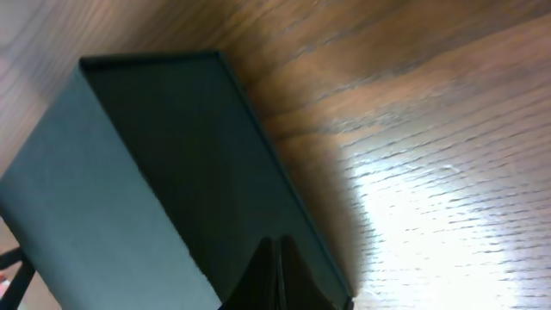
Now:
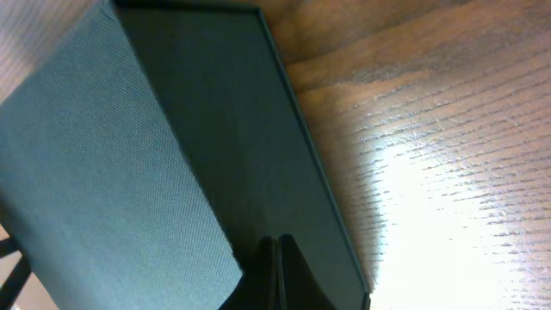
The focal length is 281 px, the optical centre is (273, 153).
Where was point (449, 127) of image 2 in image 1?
[405, 172]
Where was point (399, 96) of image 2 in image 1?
[361, 144]
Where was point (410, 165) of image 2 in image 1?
[376, 203]
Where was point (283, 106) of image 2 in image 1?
[263, 154]
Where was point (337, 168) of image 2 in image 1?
[315, 204]
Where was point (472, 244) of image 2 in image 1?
[436, 273]
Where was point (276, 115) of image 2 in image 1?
[256, 164]
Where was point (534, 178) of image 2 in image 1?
[479, 217]
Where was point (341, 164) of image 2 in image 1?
[318, 201]
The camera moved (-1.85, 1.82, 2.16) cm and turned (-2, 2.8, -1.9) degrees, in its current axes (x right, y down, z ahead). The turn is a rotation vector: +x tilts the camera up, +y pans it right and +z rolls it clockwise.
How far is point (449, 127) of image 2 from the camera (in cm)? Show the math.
Match in image 1: (405, 172)
Lens distortion: small
Without the rotation = (405, 172) rotated by (2, -2.8, 1.9) degrees = (388, 166)
Shift in x = 388 - 449 = -61 px
Pixels from centre = 388 - 273 = 115 px
Depth = (focal length * move right - pixels from centre * move ahead) / shift = (281 * (-1.85) - 115 * 2.16) / (-61) = (-519.85 - 248.4) / (-61) = -768.25 / (-61) = 12.6 cm
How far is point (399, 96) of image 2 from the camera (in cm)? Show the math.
Match in image 1: (361, 144)
Lens distortion: small
Without the rotation = (361, 144) rotated by (2, -2.8, 1.9) degrees = (347, 137)
Shift in x = 347 - 399 = -52 px
Pixels from centre = 347 - 273 = 74 px
Depth = (focal length * move right - pixels from centre * move ahead) / shift = (281 * (-1.85) - 74 * 2.16) / (-52) = (-519.85 - 159.84) / (-52) = -679.69 / (-52) = 13.1 cm
